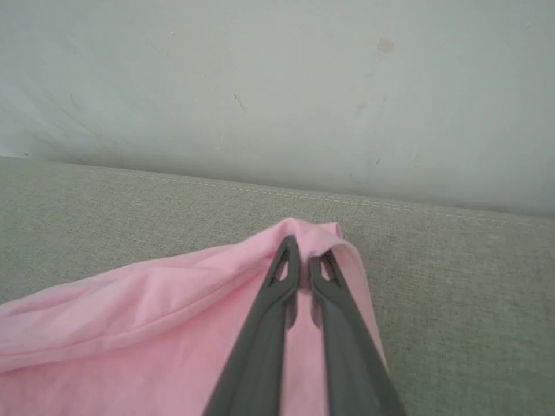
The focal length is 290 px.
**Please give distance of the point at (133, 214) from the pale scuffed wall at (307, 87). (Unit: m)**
0.169 meters

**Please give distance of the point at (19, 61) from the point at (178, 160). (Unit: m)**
0.184 meters

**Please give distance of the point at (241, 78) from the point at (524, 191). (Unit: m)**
0.263 meters

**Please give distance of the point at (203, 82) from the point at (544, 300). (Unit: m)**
0.276 meters

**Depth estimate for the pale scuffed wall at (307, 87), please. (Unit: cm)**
21.6 centimeters

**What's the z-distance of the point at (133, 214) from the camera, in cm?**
23.8 centimeters

